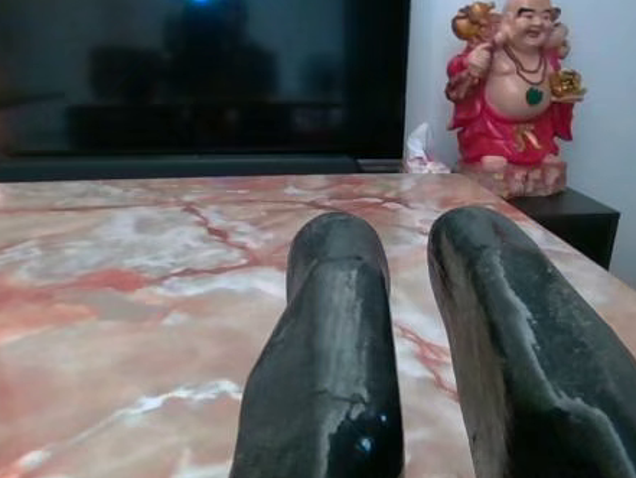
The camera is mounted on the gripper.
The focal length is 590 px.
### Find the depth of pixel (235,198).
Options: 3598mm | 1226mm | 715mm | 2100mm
715mm

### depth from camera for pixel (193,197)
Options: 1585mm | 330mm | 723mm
723mm

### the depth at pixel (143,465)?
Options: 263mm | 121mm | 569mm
263mm

